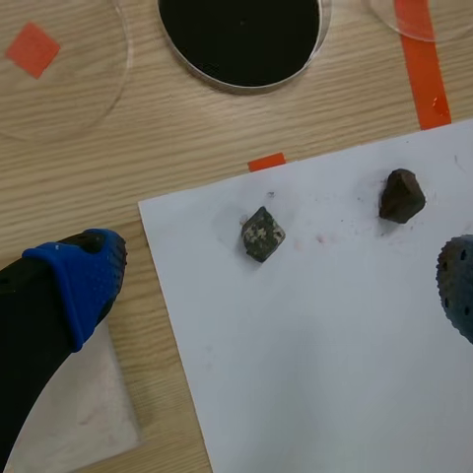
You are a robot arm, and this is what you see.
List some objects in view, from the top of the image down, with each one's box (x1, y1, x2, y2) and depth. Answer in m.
- petri dish with black liquid: [159, 0, 330, 92], 0.197 m
- dark rock: [379, 169, 426, 224], 0.201 m
- dark rock: [241, 207, 286, 262], 0.188 m

